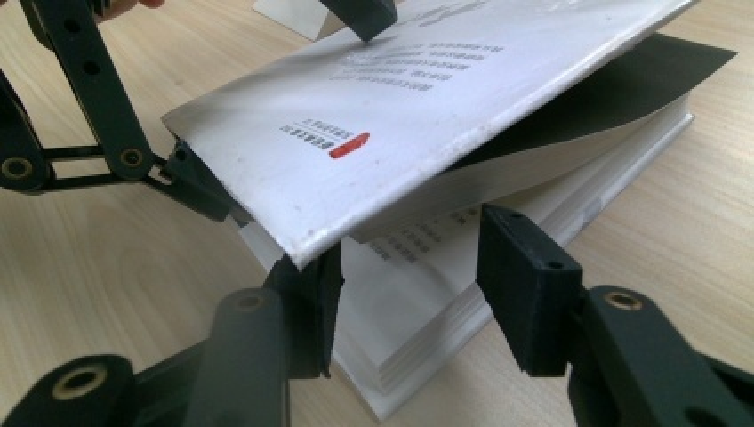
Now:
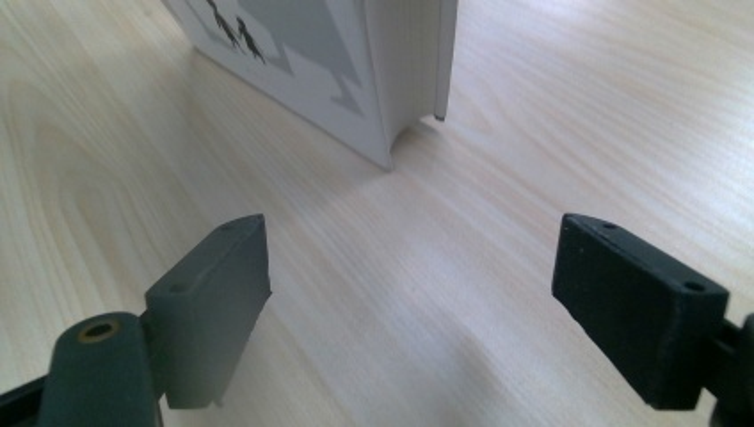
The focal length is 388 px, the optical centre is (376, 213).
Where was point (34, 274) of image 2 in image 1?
hidden
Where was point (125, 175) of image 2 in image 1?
[181, 245]
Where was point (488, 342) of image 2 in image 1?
hidden
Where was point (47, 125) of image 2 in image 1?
[96, 203]
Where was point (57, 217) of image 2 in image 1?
[120, 298]
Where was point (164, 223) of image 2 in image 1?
[229, 291]
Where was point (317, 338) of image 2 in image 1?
[413, 399]
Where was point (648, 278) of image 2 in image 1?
on the gripper
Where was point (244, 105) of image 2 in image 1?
hidden
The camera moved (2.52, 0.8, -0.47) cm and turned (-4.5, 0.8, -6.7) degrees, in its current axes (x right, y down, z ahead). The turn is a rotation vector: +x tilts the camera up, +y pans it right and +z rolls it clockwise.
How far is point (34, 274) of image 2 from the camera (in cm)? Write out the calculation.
Same point in image 1: hidden, so can't triangulate
Depth by eye ≈ 15.0 cm
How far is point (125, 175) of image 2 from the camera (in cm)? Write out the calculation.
Same point in image 1: (181, 245)
Lens distortion: small
Without the rotation = (181, 245) rotated by (4.5, -0.8, 6.7) degrees = (174, 191)
Disparity in x = 174 - 125 = 49 px
Pixels from centre = 174 - 376 = -202 px
Depth = (focal length × move right - pixels from centre × move ahead) / disparity = (388 × 2.52 - (-202) × (-0.47)) / 49 = (977.76 - 94.94) / 49 = 882.82 / 49 = 18.0 cm
